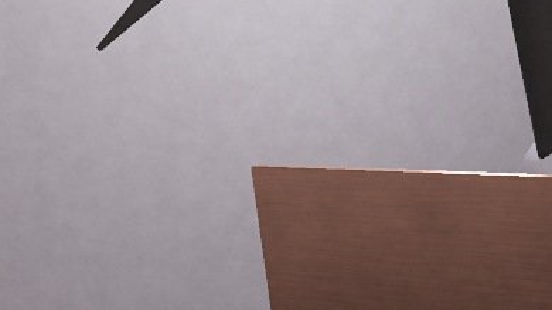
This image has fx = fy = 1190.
The spot at column 265, row 251 from the spot at column 295, row 275, distance? Measure in mm. Roughly is fine. 31
Which of the spot at column 295, row 275 and the spot at column 545, row 265 is the camera farther from? spot at column 295, row 275
Estimate the distance between the camera and the spot at column 265, row 251. Measure in mm. Roughly is fine. 891
Please tell me the depth of the spot at column 296, row 251 as seen from the camera. Measure in mm. Roughly is fine. 870
Taking depth into account, what's the distance between the spot at column 296, row 251 and the spot at column 388, row 290? Measure in mm. Roughly is fine. 83
What's the z-distance of the spot at column 399, row 173 from the camera? Measure in mm. Roughly is fine. 791
Find the distance between the spot at column 388, row 290 and the camera. Measure in mm. Roughly is fine. 820
